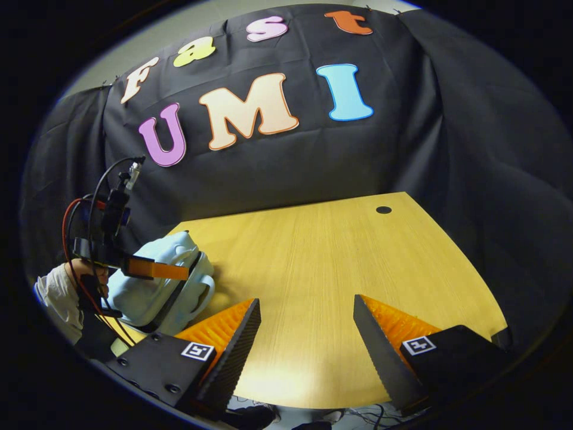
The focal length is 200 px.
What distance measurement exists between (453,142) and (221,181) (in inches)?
43.82

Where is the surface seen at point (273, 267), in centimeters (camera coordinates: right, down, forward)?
(-3.9, 16.4, 50.6)

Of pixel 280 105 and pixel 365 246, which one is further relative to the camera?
pixel 280 105

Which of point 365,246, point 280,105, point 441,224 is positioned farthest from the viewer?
point 441,224

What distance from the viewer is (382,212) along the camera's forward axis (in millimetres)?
621

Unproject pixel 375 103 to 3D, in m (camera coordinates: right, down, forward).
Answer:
(0.347, -0.527, 0.589)

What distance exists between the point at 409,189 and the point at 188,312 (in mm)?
949

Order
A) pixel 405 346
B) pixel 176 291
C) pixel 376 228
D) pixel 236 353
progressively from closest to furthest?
pixel 405 346, pixel 236 353, pixel 176 291, pixel 376 228

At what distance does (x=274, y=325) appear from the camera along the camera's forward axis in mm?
326

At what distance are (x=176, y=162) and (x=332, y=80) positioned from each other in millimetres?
802

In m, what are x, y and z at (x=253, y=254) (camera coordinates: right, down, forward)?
(-0.106, 0.141, 0.585)

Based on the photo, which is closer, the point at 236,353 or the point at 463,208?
the point at 236,353

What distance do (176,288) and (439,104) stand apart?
1252 millimetres

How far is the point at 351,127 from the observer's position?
0.654 meters

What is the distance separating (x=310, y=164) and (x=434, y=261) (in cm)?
60.1

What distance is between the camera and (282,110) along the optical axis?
0.662m

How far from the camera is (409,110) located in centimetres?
58.2

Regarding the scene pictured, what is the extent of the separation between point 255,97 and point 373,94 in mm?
490

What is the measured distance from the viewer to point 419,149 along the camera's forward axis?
0.652m

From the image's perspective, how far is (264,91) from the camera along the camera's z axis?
2.064ft

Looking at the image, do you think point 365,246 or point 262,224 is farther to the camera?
point 262,224

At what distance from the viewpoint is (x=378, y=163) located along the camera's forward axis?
27.85 inches

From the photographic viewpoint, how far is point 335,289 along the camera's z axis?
0.383 metres
